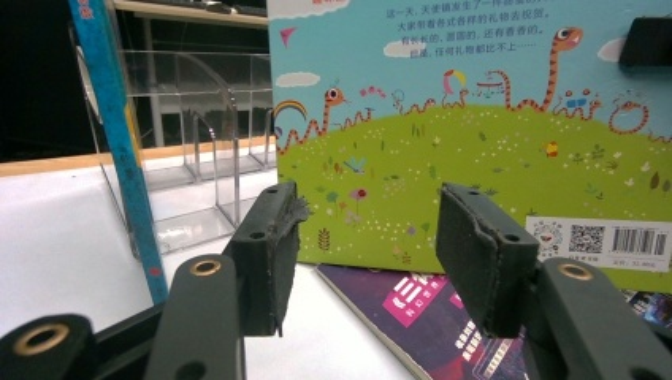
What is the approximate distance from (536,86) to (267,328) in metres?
0.204

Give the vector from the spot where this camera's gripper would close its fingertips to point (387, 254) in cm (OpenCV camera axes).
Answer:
(2.7, 3.9, 13.6)

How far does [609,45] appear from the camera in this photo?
18.9 cm

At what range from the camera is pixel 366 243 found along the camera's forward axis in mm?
252

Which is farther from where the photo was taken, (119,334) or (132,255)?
(132,255)

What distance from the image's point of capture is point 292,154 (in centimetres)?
24.8

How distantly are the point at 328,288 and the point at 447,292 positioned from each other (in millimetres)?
85

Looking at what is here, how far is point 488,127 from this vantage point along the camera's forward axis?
0.213 metres

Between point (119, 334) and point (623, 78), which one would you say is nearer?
point (119, 334)

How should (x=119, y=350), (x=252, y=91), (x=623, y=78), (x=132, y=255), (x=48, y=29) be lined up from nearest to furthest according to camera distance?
(x=119, y=350) < (x=623, y=78) < (x=132, y=255) < (x=252, y=91) < (x=48, y=29)

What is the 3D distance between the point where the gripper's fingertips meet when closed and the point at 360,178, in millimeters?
128

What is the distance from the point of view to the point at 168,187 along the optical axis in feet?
1.137

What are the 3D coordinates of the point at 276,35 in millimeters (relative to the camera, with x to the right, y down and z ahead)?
(-41, -104, 231)

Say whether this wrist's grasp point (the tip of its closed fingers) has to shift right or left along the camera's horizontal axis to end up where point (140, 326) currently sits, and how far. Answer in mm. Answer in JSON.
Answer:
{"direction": "left", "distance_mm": 47}

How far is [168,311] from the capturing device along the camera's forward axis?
0.192 feet

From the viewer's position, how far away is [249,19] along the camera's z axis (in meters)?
1.401

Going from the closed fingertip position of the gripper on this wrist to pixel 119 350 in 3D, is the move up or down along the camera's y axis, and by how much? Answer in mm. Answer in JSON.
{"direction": "down", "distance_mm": 22}

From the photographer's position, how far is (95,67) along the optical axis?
12.4cm

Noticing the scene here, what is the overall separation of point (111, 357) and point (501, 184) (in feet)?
0.717

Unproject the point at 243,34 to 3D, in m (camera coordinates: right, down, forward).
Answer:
(-0.493, -0.827, 1.807)

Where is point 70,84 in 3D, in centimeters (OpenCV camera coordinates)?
(-108.7, -43.3, 139.2)

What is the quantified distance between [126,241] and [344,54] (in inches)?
8.65

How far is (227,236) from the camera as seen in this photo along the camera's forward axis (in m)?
0.291

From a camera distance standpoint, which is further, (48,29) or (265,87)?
(48,29)

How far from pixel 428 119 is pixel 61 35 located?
1654 millimetres

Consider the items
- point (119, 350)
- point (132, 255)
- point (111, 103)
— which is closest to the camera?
point (119, 350)

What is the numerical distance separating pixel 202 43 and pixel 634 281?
193.0 cm
